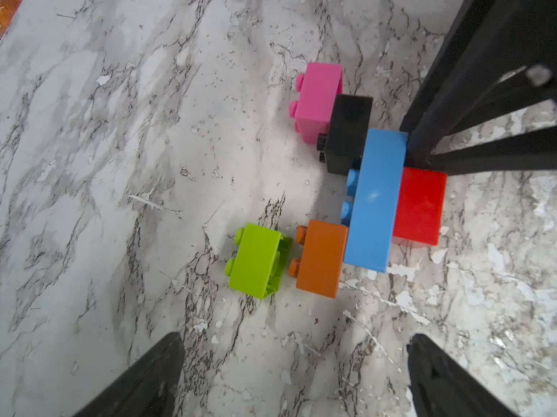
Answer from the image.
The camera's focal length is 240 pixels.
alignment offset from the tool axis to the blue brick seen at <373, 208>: 4 cm right, then 3 cm up.
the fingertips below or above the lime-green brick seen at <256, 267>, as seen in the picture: Below.
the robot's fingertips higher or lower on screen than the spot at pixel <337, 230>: Lower.
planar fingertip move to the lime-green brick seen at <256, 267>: 2 cm left, then 1 cm up.
